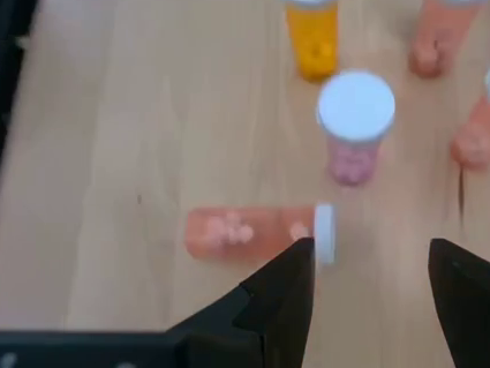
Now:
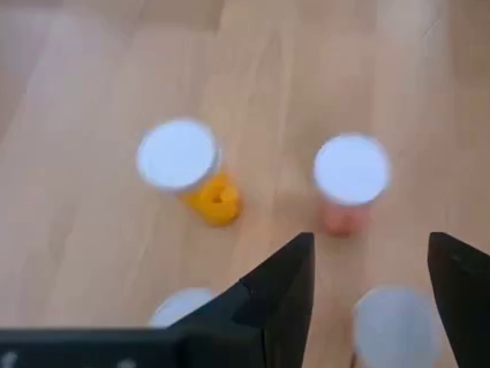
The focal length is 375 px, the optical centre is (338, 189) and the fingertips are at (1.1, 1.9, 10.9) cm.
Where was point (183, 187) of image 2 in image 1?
out of view
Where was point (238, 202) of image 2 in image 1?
[335, 59]
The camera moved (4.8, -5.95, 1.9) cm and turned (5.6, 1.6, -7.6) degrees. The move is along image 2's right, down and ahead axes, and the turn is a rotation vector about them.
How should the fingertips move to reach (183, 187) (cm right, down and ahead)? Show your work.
In image 1: out of view, so can't triangulate
Depth by eye: about 12.2 cm
Right of the camera = (x - centre x) * depth / focal length = (183 - 338) * 12.2 / 375 = -5.0 cm
Down from the camera = (y - centre y) * depth / focal length = (187 - 189) * 12.2 / 375 = -0.1 cm
Offset = (right, down, depth) - fingertips = (-5.0, -0.1, 12.2) - (1.1, 1.9, 10.9) = (-6.1, -2.0, 1.3) cm
Between the fingers? no
